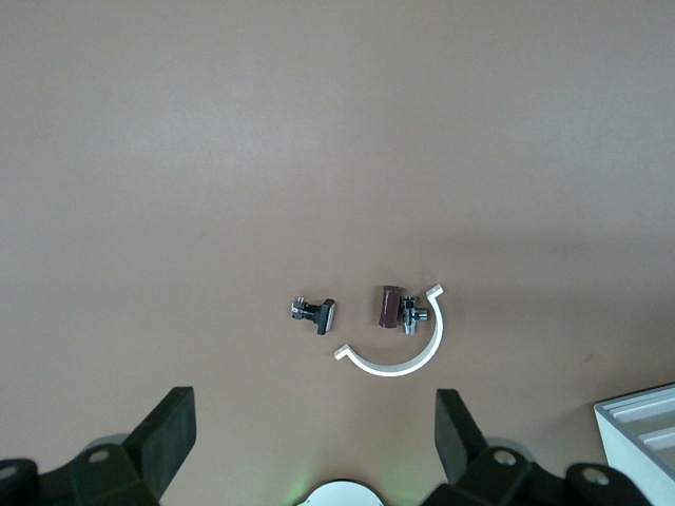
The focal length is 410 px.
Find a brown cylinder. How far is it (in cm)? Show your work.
Pixel: (392, 292)
Edge pixels: (388, 327), (393, 285)
Apparent size = √((393 - 388)² + (327 - 285)²) = 42 px
Real size ≈ 6.5 cm
Distance = focal length · real size / apparent size = 410 · 6.5 / 42 = 63.5 cm
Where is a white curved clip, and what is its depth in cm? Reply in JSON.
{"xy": [413, 364], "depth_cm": 64.9}
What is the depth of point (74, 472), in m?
0.099
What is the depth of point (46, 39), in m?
0.597
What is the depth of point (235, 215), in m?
0.633
